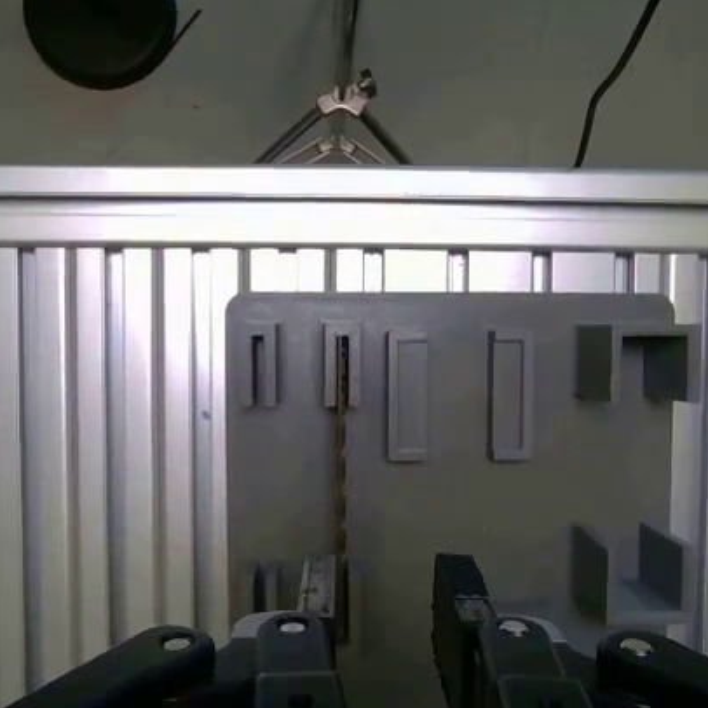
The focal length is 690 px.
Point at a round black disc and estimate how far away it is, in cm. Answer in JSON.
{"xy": [98, 44], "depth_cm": 105.9}
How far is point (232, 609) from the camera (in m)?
0.31
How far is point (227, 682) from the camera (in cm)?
10.6
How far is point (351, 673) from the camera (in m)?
0.32
